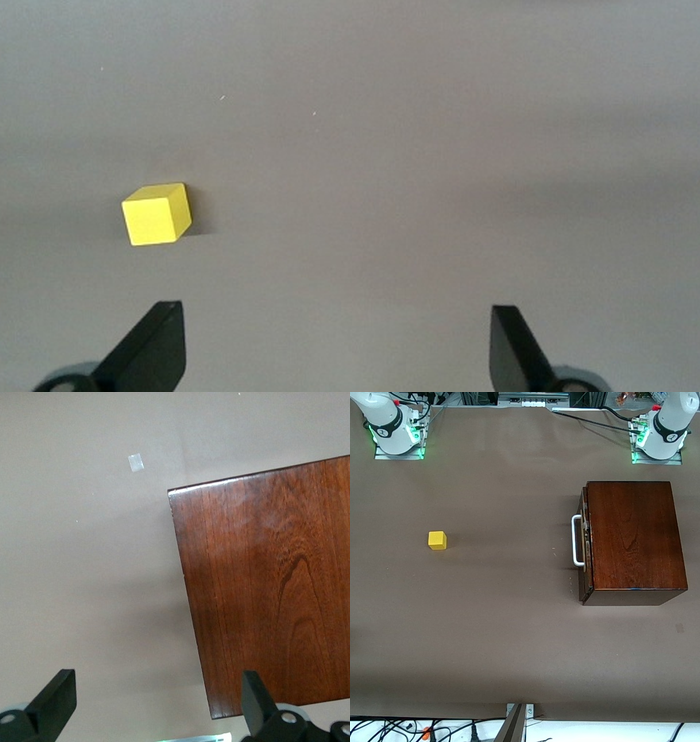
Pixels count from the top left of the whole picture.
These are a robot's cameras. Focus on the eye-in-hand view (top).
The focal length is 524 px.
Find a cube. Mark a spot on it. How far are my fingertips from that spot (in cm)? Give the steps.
Where the fingertips would meet: at (342, 318), depth: about 16.4 cm
Cube: at (158, 213), depth: about 53.3 cm
Forward = object depth - fingertip depth = 53.3 - 16.4 = 36.9 cm
Right of the fingertips: about -21.3 cm
Down from the fingertips: about 2.7 cm
Total distance = sqrt(forward^2 + right^2 + down^2) = sqrt(36.9^2 + (-21.3)^2 + 2.7^2) = 42.7 cm
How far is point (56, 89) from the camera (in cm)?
55.6
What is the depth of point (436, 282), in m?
0.600
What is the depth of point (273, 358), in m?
0.628
